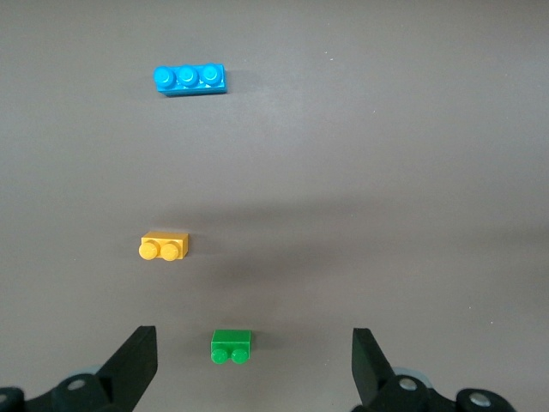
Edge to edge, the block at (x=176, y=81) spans 39 millimeters.
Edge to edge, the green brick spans 62 millimeters.
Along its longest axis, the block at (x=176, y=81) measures 96 millimeters.
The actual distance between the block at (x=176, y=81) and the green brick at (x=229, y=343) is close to 407 millimeters.
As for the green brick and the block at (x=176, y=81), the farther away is the green brick.
